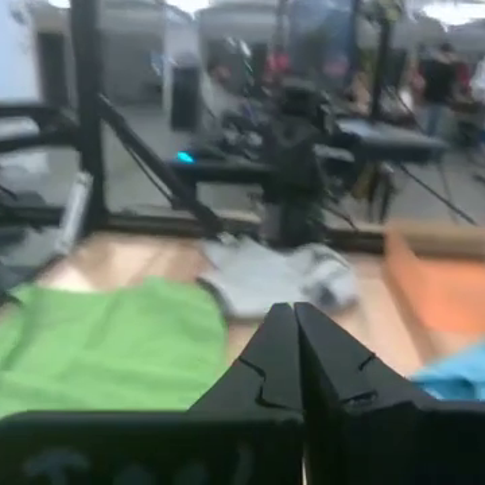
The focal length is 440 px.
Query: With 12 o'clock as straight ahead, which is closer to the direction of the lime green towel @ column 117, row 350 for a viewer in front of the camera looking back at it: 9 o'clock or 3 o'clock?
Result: 3 o'clock
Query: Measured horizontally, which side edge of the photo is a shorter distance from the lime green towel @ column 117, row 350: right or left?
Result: left
